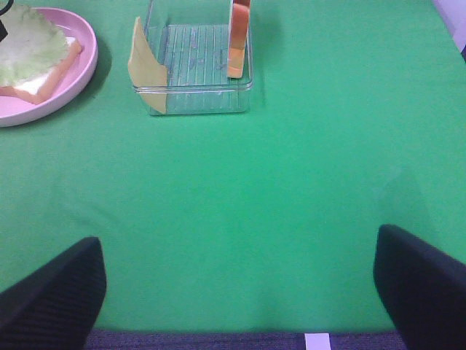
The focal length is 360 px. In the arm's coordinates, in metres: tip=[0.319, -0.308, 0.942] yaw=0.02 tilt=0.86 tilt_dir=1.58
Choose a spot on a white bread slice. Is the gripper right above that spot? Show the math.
White bread slice: pixel (36, 90)
Where the gripper would land: (223, 320)
Gap right in the picture ≈ -0.220 m
Gap up in the picture ≈ 0.252 m
Picture right, in the arm's axes = (cos(yaw), sin(yaw)) = (cos(0.02), sin(0.02)) = (1.000, 0.020)
Picture up, in the arm's axes = (-sin(yaw), cos(yaw)) = (-0.020, 1.000)
Move = gap right · picture right + gap up · picture up = -0.220 · (1.000, 0.020) + 0.252 · (-0.020, 1.000) = (-0.225, 0.248) m
New position = tip + move = (0.319, -0.308) + (-0.225, 0.248) = (0.094, -0.060) m
Length of the move = √((-0.225)² + 0.248²) = 0.335 m
Lined up (within 0.02 m)? 0.335 ≥ 0.02, so no
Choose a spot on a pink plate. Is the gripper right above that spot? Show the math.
Pink plate: pixel (17, 111)
Where the gripper would land: (223, 320)
Gap right in the picture ≈ -0.247 m
Gap up in the picture ≈ 0.236 m
Picture right, in the arm's axes = (cos(yaw), sin(yaw)) = (cos(0.02), sin(0.02)) = (1.000, 0.020)
Picture up, in the arm's axes = (-sin(yaw), cos(yaw)) = (-0.020, 1.000)
Move = gap right · picture right + gap up · picture up = -0.247 · (1.000, 0.020) + 0.236 · (-0.020, 1.000) = (-0.252, 0.231) m
New position = tip + move = (0.319, -0.308) + (-0.252, 0.231) = (0.067, -0.077) m
Length of the move = √((-0.252)² + 0.231²) = 0.342 m
Lined up (within 0.02 m)? 0.342 ≥ 0.02, so no
